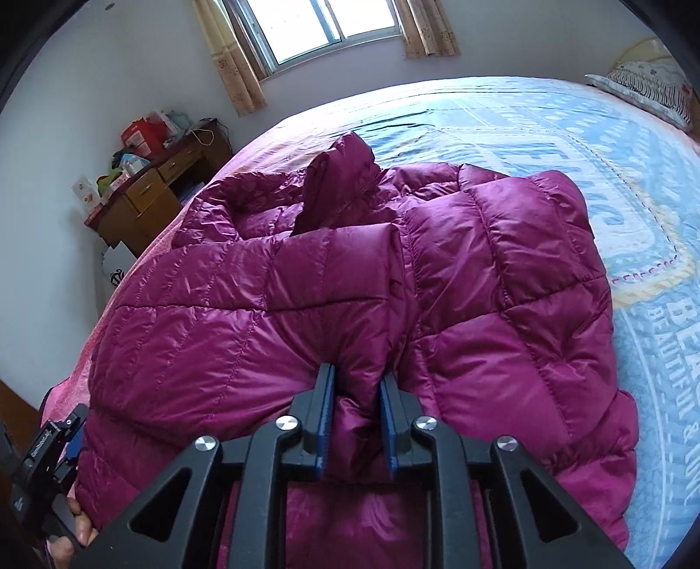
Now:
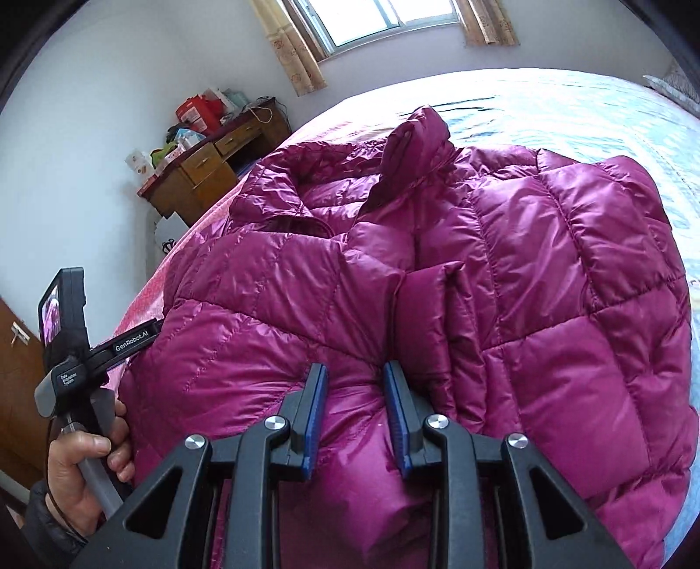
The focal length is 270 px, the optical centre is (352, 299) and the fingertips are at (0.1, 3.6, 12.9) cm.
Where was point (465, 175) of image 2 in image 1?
[388, 197]
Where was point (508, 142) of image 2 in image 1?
[433, 159]
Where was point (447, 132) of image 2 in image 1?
[371, 155]
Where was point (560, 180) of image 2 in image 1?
[487, 191]
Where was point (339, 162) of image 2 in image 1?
[272, 191]
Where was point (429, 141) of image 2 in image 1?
[350, 167]
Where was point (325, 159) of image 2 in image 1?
[259, 189]
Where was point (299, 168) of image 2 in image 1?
[235, 199]
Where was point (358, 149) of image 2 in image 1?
[291, 178]
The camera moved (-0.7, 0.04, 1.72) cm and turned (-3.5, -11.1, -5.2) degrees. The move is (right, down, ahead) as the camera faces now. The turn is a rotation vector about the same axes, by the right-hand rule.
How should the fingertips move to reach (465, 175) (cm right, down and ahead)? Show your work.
In image 1: (388, 197)
Lens distortion: too large to triangulate
Estimated depth ≈ 16.4 cm
Right of the camera ≈ 8.0 cm
Down from the camera ≈ -8.7 cm
Offset = (right, down, depth) - fingertips = (8.0, -8.7, 16.4) - (0.1, 3.6, 12.9) = (7.9, -12.3, 3.5) cm
Would closing now pinch that exact spot? no
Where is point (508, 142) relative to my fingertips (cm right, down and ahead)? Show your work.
In image 1: (433, 159)
Lens distortion: too large to triangulate
Estimated depth ≈ 20.1 cm
Right of the camera ≈ 15.4 cm
Down from the camera ≈ -15.5 cm
Offset = (right, down, depth) - fingertips = (15.4, -15.5, 20.1) - (0.1, 3.6, 12.9) = (15.3, -19.1, 7.2) cm
Would closing now pinch that exact spot? no
